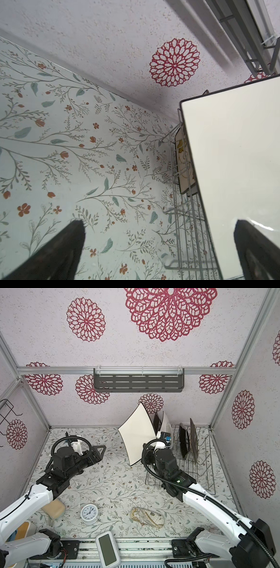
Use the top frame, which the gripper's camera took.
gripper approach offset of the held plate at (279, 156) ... 130 mm
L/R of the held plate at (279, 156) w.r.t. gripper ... right
